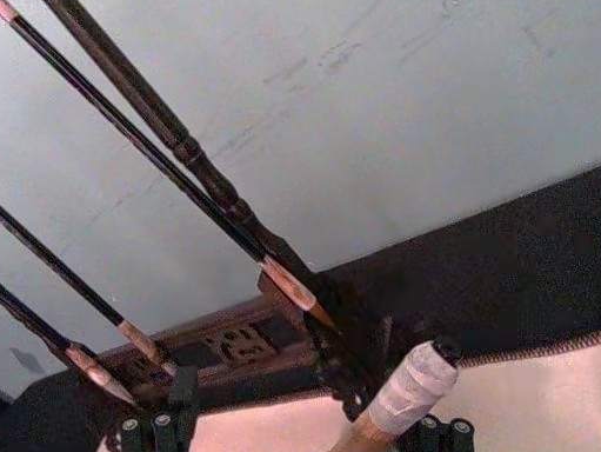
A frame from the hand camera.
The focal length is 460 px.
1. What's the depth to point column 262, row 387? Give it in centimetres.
approx. 38.3 centimeters
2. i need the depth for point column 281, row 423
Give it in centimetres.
approx. 34.3 centimeters
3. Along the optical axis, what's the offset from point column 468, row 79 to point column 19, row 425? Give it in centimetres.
approx. 37.3 centimeters
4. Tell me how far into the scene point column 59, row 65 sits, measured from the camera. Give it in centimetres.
approx. 19.5 centimeters
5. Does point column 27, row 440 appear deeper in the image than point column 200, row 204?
yep
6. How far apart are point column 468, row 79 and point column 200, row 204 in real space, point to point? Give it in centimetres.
approx. 21.8 centimeters
